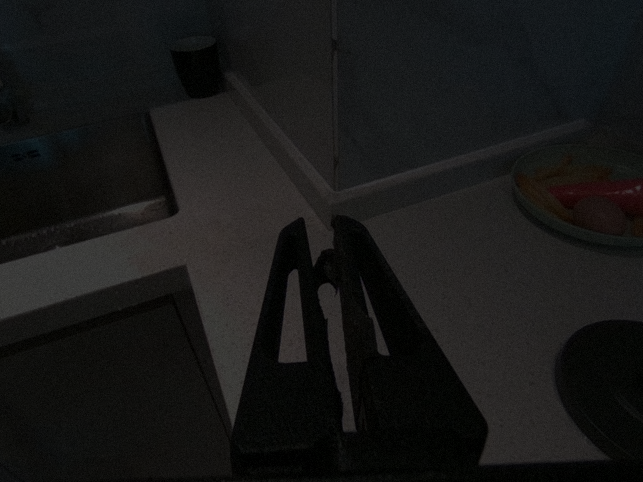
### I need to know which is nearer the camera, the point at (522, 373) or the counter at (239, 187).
the point at (522, 373)

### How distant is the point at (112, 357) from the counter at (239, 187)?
around 28.8 centimetres

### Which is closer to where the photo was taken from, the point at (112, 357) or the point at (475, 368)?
the point at (475, 368)

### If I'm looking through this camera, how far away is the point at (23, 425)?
around 56.3 centimetres

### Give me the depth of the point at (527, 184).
around 55.7 centimetres

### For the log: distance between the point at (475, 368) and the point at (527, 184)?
around 27.9 centimetres

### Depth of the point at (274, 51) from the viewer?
around 56.8 centimetres

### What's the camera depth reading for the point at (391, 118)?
around 48.9 centimetres

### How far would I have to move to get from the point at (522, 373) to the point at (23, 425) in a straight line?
around 62.5 centimetres

